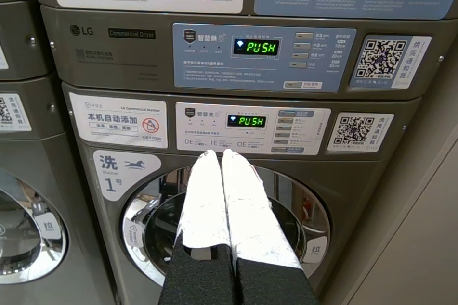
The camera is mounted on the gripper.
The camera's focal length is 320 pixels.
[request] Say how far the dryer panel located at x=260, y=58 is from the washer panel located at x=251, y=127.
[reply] approx. 13.1 centimeters
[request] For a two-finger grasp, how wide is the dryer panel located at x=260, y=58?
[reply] approx. 10.2 centimeters
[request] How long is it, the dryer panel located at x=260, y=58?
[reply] approx. 27.8 centimeters
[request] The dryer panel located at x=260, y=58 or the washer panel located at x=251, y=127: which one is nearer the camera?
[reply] the dryer panel
